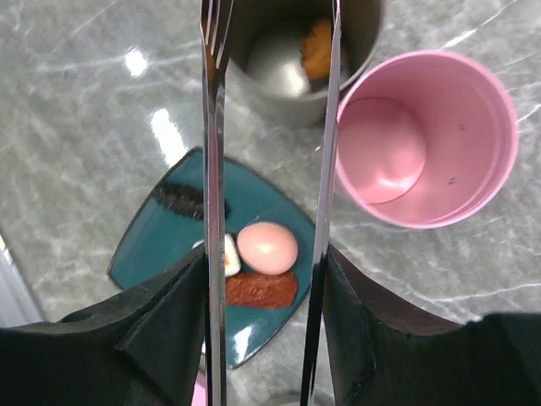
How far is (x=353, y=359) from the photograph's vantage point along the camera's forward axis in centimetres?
7.8

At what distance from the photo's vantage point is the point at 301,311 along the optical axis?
38.7 centimetres

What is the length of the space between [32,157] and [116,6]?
182 mm

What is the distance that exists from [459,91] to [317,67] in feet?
0.423

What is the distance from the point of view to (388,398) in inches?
2.36

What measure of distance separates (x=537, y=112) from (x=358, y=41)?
21.3 centimetres

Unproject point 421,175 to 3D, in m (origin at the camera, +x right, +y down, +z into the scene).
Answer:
(0.147, -0.027, 0.350)

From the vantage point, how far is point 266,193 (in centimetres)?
35.9

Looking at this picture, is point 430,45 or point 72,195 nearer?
point 430,45

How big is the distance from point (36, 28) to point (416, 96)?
0.385 m

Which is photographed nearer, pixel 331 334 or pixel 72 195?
pixel 331 334

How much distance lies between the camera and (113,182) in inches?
15.38

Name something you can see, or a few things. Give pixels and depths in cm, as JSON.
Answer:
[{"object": "pink cup", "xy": [438, 143], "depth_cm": 32.0}, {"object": "orange nugget", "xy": [321, 49], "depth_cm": 31.6}]

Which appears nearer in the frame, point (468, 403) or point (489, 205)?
point (468, 403)

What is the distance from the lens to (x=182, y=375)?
0.102 m

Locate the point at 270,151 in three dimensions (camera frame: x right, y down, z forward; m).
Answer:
(0.000, -0.053, 0.373)

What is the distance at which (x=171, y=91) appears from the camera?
0.376 meters

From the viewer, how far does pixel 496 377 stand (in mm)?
32
